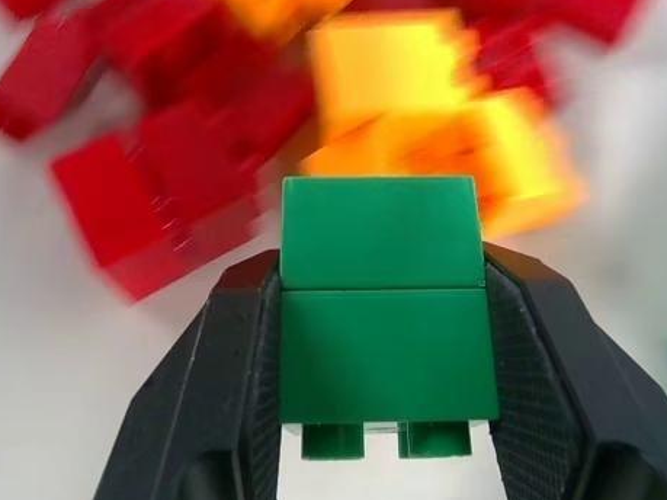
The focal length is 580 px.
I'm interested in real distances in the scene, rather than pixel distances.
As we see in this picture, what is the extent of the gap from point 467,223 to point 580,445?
0.134ft

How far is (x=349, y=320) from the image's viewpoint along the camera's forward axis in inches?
3.40

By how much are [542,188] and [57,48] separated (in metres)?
0.145

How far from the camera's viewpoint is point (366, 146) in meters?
0.151

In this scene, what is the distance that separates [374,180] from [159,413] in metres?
0.049

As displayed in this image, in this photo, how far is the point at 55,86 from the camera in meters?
0.166

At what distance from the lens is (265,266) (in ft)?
0.292

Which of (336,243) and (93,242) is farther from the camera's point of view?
(93,242)

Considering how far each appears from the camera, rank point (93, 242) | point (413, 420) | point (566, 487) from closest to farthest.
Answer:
1. point (566, 487)
2. point (413, 420)
3. point (93, 242)

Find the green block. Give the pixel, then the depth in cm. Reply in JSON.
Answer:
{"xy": [382, 314], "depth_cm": 8.6}

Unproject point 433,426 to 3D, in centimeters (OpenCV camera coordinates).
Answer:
(1.5, 2.6, 8.5)

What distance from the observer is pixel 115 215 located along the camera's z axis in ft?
0.454

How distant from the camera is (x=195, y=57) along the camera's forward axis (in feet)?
0.541

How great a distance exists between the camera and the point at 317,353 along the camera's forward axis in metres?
0.085

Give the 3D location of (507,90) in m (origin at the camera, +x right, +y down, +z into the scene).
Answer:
(0.052, -0.048, 0.169)

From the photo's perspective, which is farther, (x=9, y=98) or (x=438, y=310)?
(x=9, y=98)

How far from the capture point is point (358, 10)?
181 mm

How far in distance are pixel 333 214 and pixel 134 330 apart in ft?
0.306
